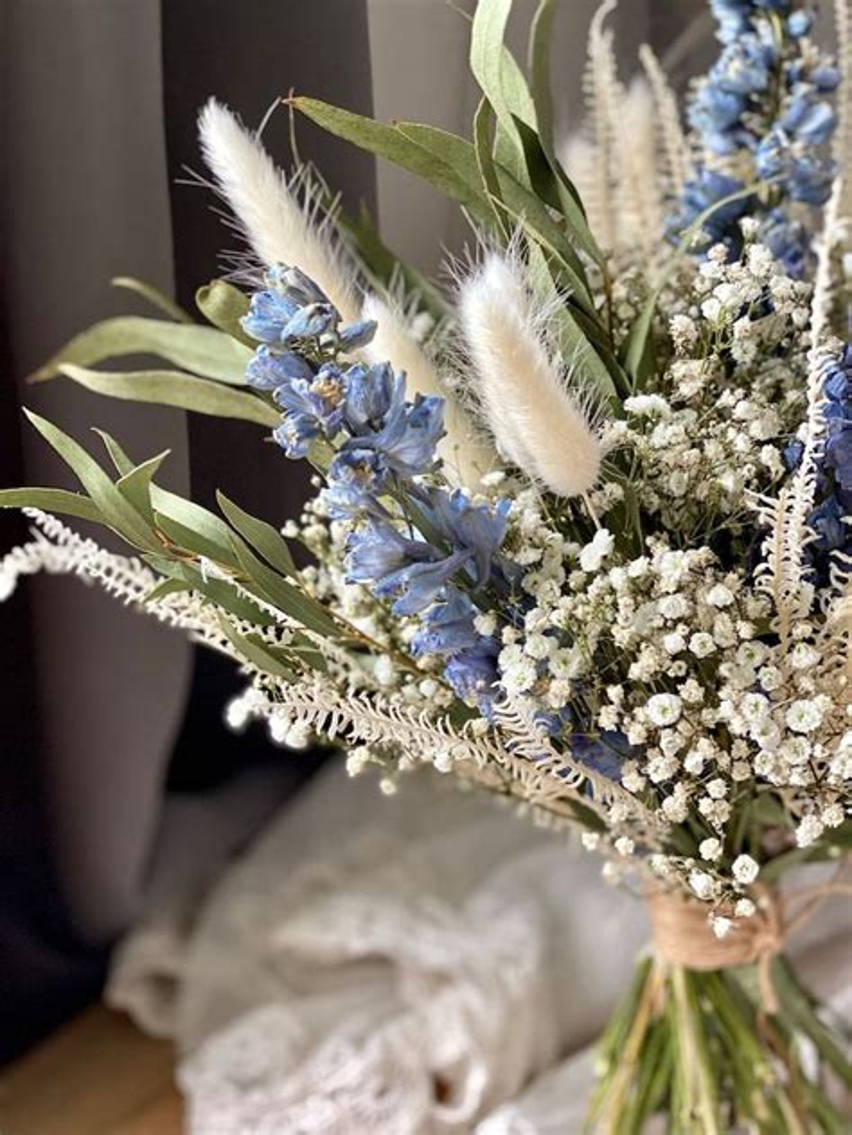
**What is the length of the white fluffy grass plume at x=525, y=382 at its widest or tallest, whichever is longer?**
It comes to about 6.0 centimeters.

**Edge to edge, how wide is the twine knot?**
About 4.1 centimeters across.

**How broad is the white fluffy grass plume at x=525, y=382?**
Something like 2.1 centimeters.

